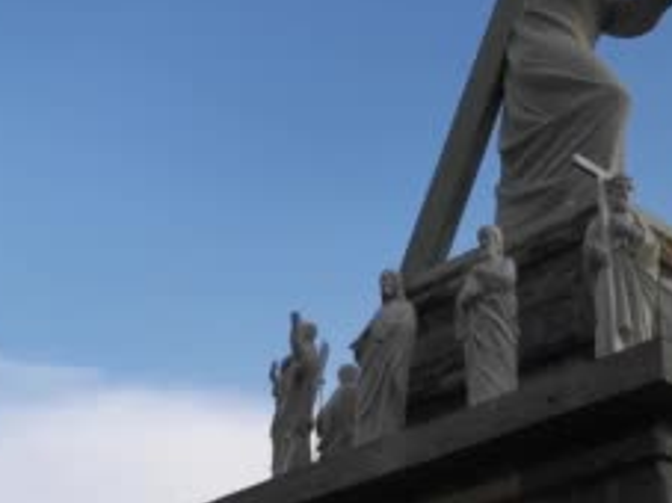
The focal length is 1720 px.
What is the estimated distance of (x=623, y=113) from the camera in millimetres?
10510

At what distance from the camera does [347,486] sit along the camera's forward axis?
9203mm

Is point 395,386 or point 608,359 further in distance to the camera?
point 395,386

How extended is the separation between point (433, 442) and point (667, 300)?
202 centimetres

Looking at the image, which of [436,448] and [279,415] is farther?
[279,415]

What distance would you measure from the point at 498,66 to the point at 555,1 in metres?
0.59

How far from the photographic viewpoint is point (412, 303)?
10.8m

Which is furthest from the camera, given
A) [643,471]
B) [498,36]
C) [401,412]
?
[498,36]

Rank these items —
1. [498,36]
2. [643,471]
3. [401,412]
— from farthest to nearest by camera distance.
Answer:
1. [498,36]
2. [401,412]
3. [643,471]

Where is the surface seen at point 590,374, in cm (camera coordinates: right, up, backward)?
(121, -59, -817)

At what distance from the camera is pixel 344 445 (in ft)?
33.8

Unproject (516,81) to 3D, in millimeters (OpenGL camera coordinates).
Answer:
(1171, 1106, -11134)

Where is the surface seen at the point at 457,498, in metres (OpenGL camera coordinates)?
(0.62, -1.26, -8.84)

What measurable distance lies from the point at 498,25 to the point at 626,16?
90 cm

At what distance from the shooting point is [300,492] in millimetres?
9438

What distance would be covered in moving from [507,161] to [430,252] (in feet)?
3.04

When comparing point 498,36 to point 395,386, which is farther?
point 498,36

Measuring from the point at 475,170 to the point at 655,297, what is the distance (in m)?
2.95

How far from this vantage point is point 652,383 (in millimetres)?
7840

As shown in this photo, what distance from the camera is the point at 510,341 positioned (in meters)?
9.23

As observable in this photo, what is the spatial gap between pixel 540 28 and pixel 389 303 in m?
2.29

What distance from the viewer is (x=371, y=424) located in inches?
384

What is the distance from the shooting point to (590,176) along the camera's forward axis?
10.2 metres
